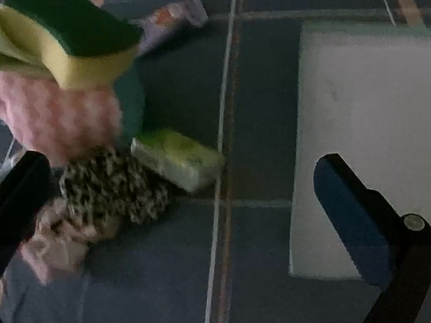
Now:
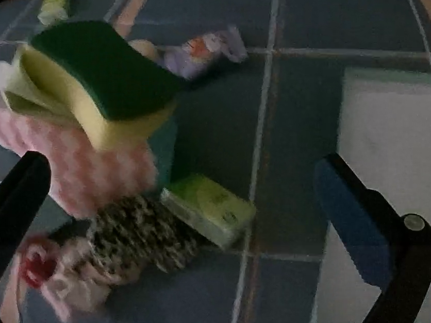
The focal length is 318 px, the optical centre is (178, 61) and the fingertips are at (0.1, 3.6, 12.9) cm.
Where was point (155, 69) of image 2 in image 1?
[120, 23]
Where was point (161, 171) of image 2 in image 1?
[128, 118]
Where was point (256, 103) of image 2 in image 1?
[220, 62]
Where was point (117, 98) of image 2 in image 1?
[82, 40]
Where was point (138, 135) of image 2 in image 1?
[103, 79]
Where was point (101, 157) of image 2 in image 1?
[70, 104]
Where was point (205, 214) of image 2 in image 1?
[172, 159]
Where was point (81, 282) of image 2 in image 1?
[59, 240]
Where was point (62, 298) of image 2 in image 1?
[40, 257]
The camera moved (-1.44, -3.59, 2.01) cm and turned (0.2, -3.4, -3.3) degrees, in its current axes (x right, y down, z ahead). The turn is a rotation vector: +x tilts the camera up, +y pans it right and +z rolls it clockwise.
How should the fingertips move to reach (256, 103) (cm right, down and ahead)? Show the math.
In image 1: (220, 62)
Lens distortion: small
With the camera's turn undone = (220, 62) rotated by (-0.2, 3.4, 3.3) degrees = (239, 66)
Parallax in y = 66 - 103 = -37 px
Pixels from centre = 66 - 61 = 5 px
Depth = (focal length × move down - pixels from centre × move ahead) / parallax = (318 × (-3.59) - 5 × 2.01) / (-37) = (-1141.62 - 10.05) / (-37) = -1151.67 / (-37) = 31.1 cm
Right of the camera ≈ 7.8 cm
Down from the camera ≈ 4.3 cm
Offset = (right, down, depth) - fingertips = (7.8, 4.3, 31.1) - (0.1, 3.6, 12.9) = (7.7, 0.7, 18.2) cm
Between the fingers? no
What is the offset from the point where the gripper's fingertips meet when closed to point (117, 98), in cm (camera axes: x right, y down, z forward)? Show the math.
In image 1: (82, 40)
Lens distortion: small
With the camera's turn undone = (82, 40) rotated by (-0.2, 3.4, 3.3) degrees = (104, 37)
Parallax in y = 37 - 98 = -61 px
Pixels from centre = 37 - 61 = -24 px
Depth = (focal length × move down - pixels from centre × move ahead) / parallax = (318 × (-3.59) - (-24) × 2.01) / (-61) = (-1141.62 - (-48.24)) / (-61) = -1093.38 / (-61) = 17.9 cm
Right of the camera = (x - centre x) × depth / focal length = (117 - 178) × 17.9 / 318 = -3.4 cm
Down from the camera = (y - centre y) × depth / focal length = (98 - 61) × 17.9 / 318 = 2.1 cm
Offset = (right, down, depth) - fingertips = (-3.4, 2.1, 17.9) - (0.1, 3.6, 12.9) = (-3.5, -1.5, 5.0) cm
Between the fingers? no
